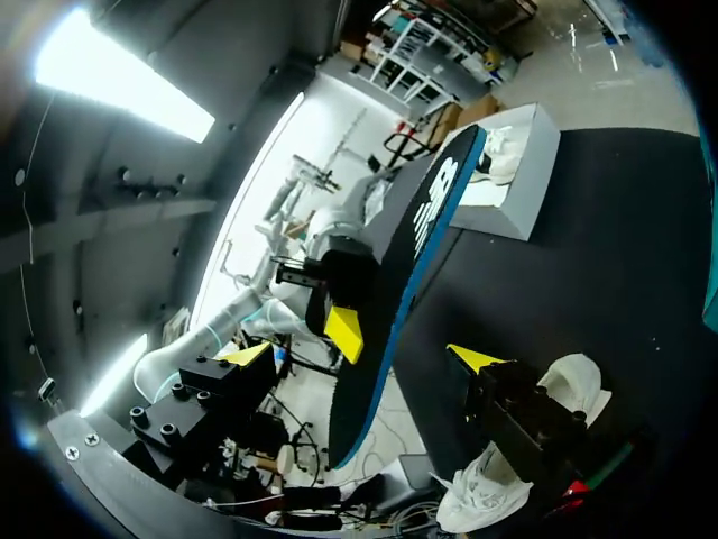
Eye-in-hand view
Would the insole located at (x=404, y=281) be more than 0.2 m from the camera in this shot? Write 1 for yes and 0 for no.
0

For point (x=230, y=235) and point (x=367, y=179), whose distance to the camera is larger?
point (x=230, y=235)

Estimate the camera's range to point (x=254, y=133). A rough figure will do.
3.9 m

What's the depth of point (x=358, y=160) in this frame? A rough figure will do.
3.8 m

